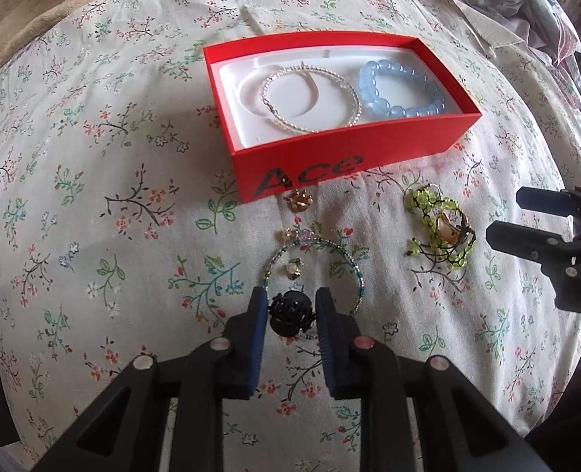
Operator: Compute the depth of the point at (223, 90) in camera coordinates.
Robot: 13.0 centimeters
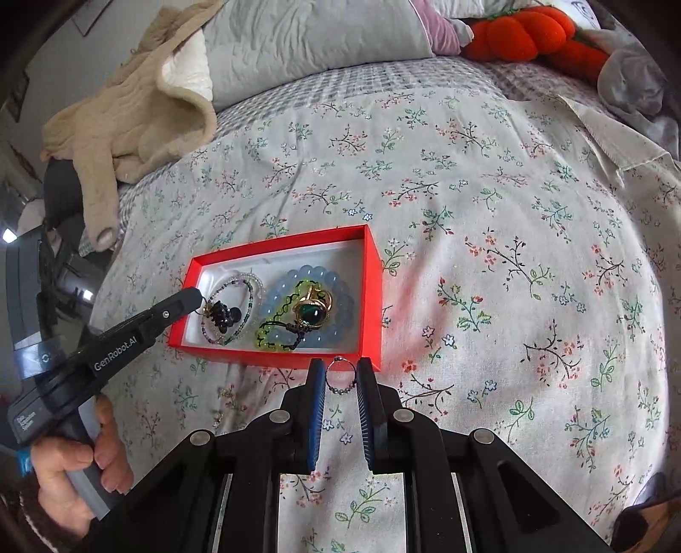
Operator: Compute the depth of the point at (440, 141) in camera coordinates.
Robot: 28.0 centimeters
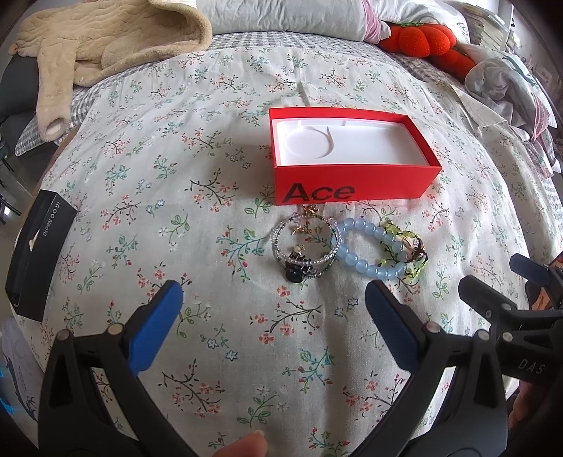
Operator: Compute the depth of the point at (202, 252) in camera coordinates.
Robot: 19.7 centimeters
